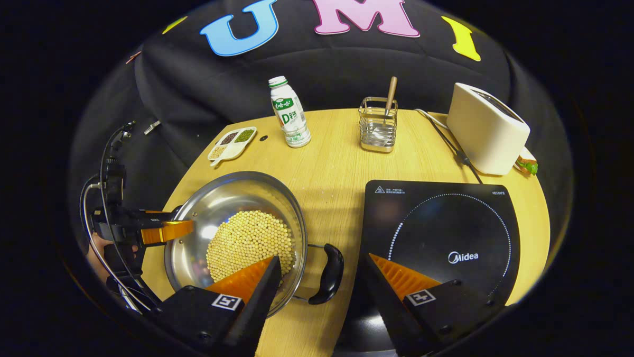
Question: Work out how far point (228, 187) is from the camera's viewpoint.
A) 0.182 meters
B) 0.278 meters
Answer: B)

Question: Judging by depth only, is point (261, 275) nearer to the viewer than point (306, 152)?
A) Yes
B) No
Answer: A)

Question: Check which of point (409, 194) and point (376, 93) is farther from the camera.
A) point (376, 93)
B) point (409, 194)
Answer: A)

